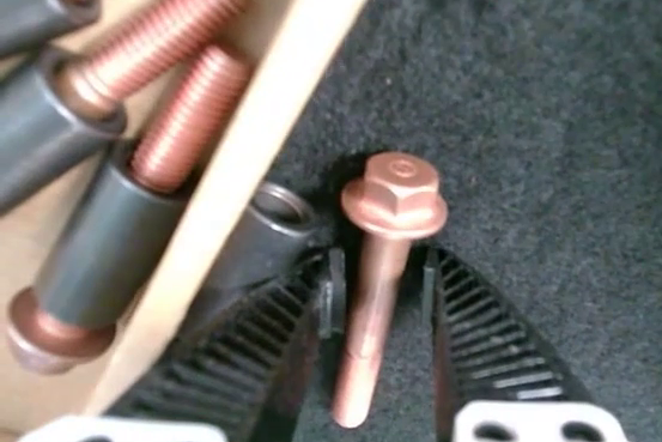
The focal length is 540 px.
Prompt: Suppose the image is mirrored across its horizontal midline. Is the thin bolt at column 200, row 107 then right or left of centre?
Response: left

Prompt: Taking image rows numbered from the bottom, is the row of the copper-coloured hex-head bolt at column 395, row 203 minus the row of the thin bolt at column 200, row 107 negative or positive?
Response: negative

Prompt: Camera's view: is leftward or rightward the way to push the thin bolt at column 200, row 107 so it ends up touching the copper-coloured hex-head bolt at column 395, row 203?
Response: rightward

Prompt: If rows were numbered upward starting from the bottom edge, which of the copper-coloured hex-head bolt at column 395, row 203 or the thin bolt at column 200, row 107 would be in a higher-numbered row?
Response: the thin bolt

